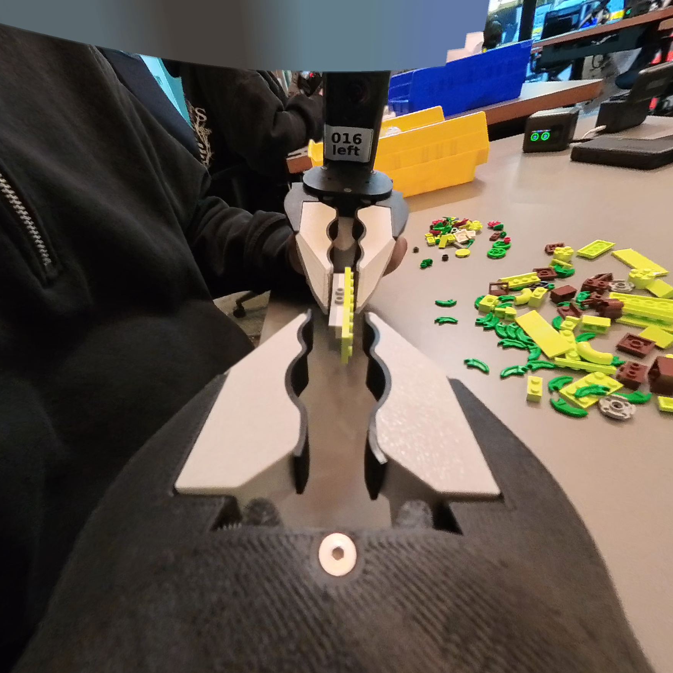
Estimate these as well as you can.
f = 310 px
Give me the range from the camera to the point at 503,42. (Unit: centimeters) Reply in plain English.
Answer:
The point at 503,42 appears at a camera distance of 394.3 centimeters.
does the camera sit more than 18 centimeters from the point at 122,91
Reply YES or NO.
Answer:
YES
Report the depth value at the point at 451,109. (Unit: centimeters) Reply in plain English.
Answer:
The distance between the lens and the point at 451,109 is 77.2 centimeters.
